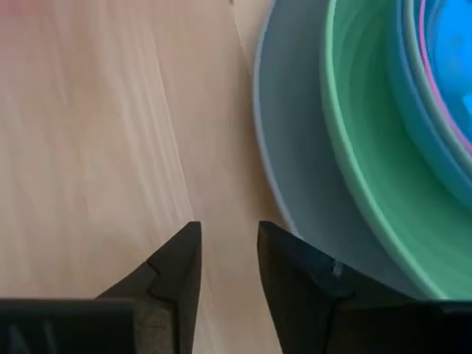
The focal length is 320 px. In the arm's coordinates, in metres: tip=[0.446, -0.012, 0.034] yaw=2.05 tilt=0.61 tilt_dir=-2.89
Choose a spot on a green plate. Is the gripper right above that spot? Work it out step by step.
Green plate: pixel (449, 249)
Spot straight below the gripper: (206, 238)
Error right in the picture ≈ 0.102 m
Error up in the picture ≈ -0.006 m
Picture right, in the arm's axes = (cos(yaw), sin(yaw)) = (cos(2.05), sin(2.05)) = (-0.461, 0.887)
Picture up, in the arm's axes = (-sin(yaw), cos(yaw)) = (-0.887, -0.461)
Move = error right · picture right + error up · picture up = 0.102 · (-0.461, 0.887) + (-0.006) · (-0.887, -0.461) = (-0.042, 0.093) m
Target = tip + move = (0.446, -0.012) + (-0.042, 0.093) = (0.404, 0.081) m
Length of the move = √((-0.042)² + 0.093²) = 0.102 m
Lined up (within 0.02 m)? 0.102 ≥ 0.02, so no
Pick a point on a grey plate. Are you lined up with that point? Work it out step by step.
Grey plate: pixel (315, 201)
Spot straight below the gripper: (206, 238)
Error right in the picture ≈ 0.045 m
Error up in the picture ≈ 0.015 m
Picture right, in the arm's axes = (cos(yaw), sin(yaw)) = (cos(2.05), sin(2.05)) = (-0.461, 0.887)
Picture up, in the arm's axes = (-sin(yaw), cos(yaw)) = (-0.887, -0.461)
Move = error right · picture right + error up · picture up = 0.045 · (-0.461, 0.887) + 0.015 · (-0.887, -0.461) = (-0.034, 0.033) m
Target = tip + move = (0.446, -0.012) + (-0.034, 0.033) = (0.412, 0.021) m
Length of the move = √((-0.034)² + 0.033²) = 0.047 m
Lined up (within 0.02 m)? 0.047 ≥ 0.02, so no
